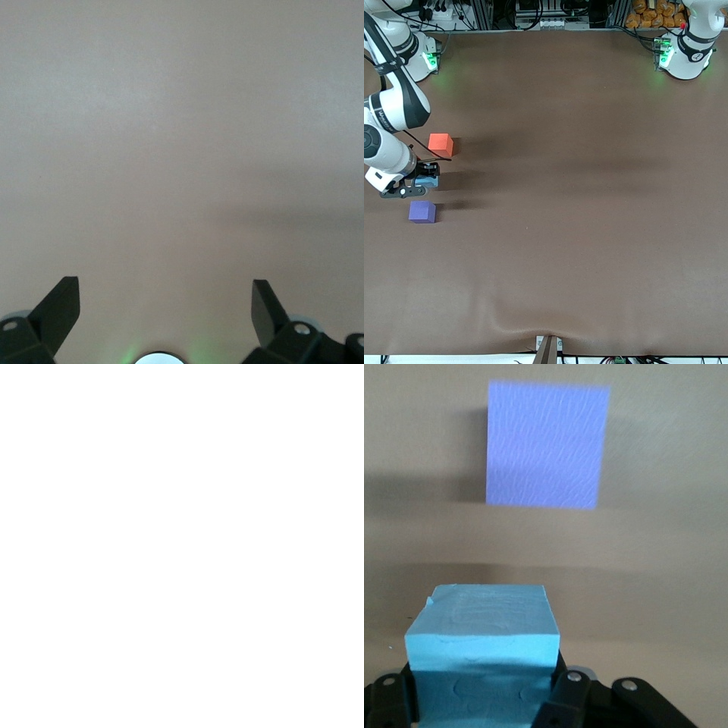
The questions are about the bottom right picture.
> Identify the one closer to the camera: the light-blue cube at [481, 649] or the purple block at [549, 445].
The light-blue cube
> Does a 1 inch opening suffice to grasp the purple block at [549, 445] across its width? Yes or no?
No
